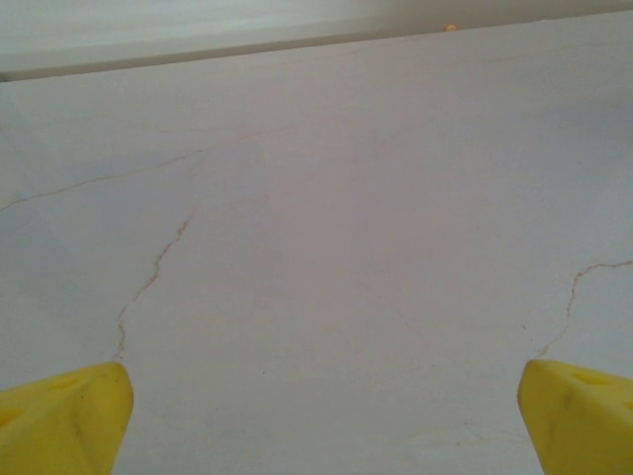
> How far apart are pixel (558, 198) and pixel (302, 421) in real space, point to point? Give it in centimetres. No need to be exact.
19cm
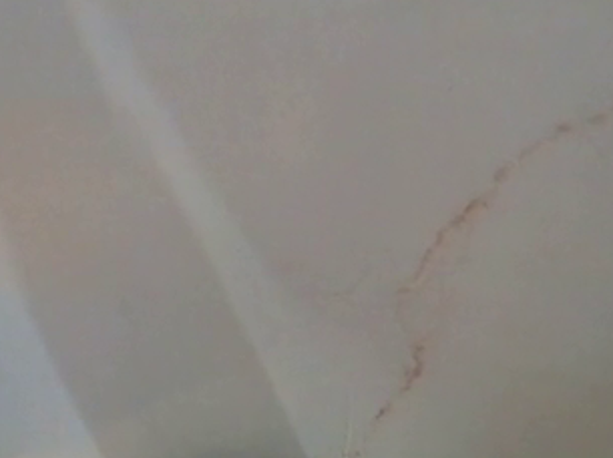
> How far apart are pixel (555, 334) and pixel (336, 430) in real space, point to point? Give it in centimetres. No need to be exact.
4cm
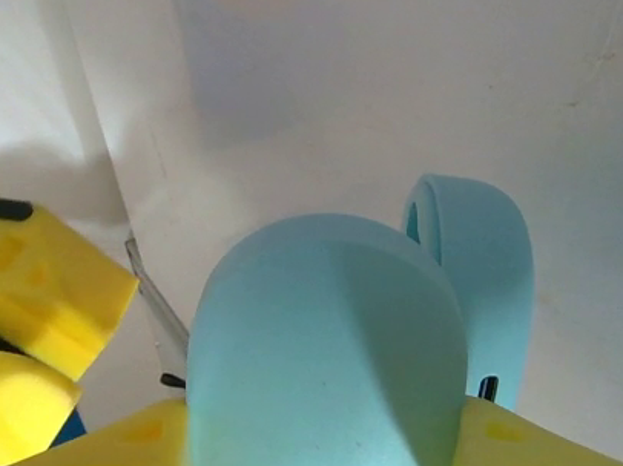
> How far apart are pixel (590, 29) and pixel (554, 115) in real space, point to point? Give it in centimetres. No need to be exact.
2cm
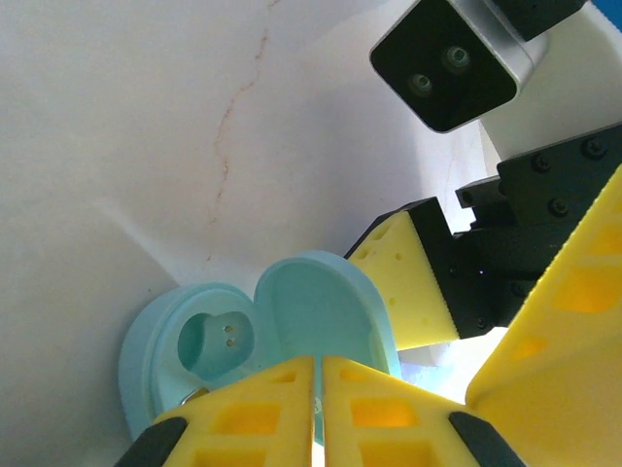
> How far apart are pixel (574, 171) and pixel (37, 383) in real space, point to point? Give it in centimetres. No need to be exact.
15cm
